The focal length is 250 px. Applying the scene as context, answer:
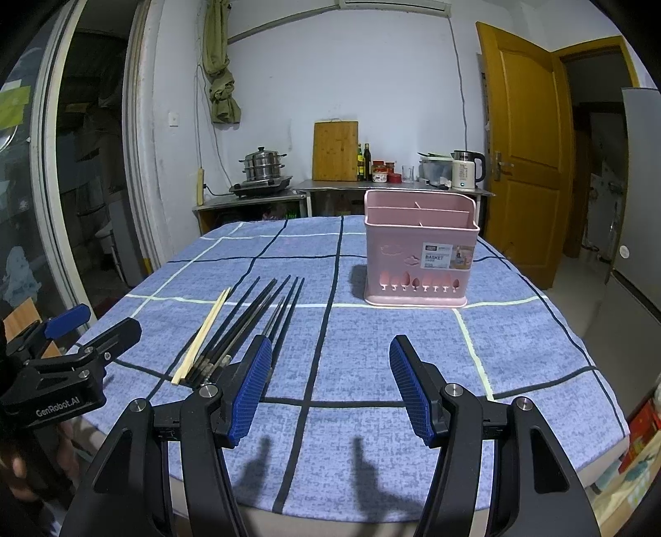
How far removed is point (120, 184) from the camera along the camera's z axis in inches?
53.01

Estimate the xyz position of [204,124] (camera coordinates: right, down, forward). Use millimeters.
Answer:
(-851, -1058, 1362)

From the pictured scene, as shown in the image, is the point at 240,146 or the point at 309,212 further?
the point at 240,146

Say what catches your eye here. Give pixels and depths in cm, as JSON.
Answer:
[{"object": "pink utensil basket", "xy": [417, 256], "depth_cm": 29.6}]

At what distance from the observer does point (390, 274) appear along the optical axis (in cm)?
31.5

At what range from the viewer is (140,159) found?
3.197ft

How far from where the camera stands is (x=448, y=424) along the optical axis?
0.062 m

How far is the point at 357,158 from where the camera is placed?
1566 millimetres

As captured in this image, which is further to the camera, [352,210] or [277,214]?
[352,210]

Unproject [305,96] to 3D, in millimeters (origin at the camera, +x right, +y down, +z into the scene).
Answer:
(-160, -1290, 1463)

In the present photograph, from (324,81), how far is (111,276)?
2762mm

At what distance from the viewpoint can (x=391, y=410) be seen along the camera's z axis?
0.608 feet

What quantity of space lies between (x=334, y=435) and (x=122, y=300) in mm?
451

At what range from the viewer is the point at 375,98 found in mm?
1426

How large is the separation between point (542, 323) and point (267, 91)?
2006 millimetres

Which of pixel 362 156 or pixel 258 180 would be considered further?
pixel 362 156

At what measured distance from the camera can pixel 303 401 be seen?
0.663 feet

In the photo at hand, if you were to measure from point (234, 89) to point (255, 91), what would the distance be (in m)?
0.181
